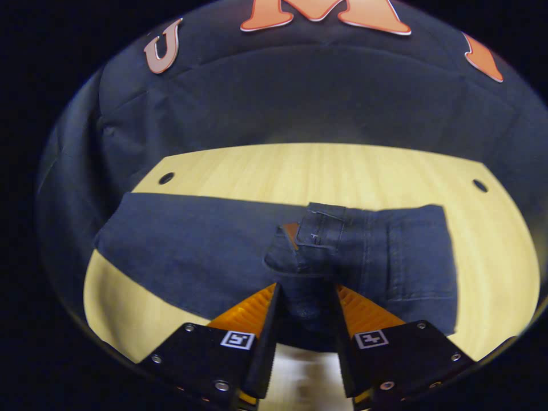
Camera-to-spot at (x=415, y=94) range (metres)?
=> approximately 0.249 m
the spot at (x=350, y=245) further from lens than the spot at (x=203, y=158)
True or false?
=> false
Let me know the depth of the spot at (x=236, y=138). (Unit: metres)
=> approximately 0.515 m
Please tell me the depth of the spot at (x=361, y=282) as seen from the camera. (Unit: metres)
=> approximately 0.165 m
